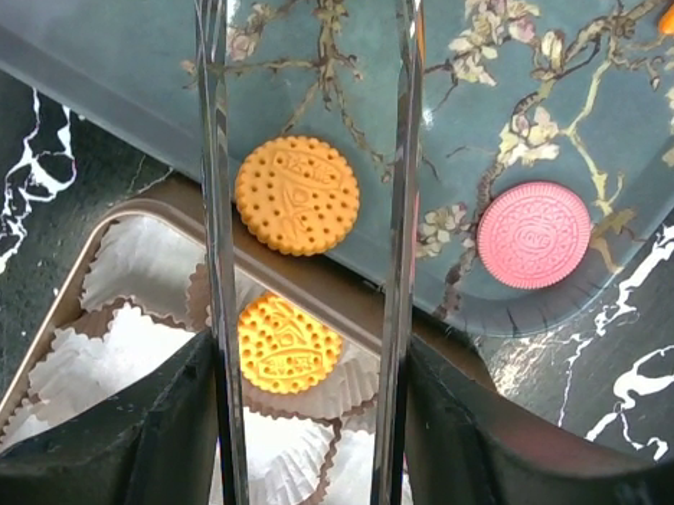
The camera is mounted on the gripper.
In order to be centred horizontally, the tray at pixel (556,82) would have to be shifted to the left.
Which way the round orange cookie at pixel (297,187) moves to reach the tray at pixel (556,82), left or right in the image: right.
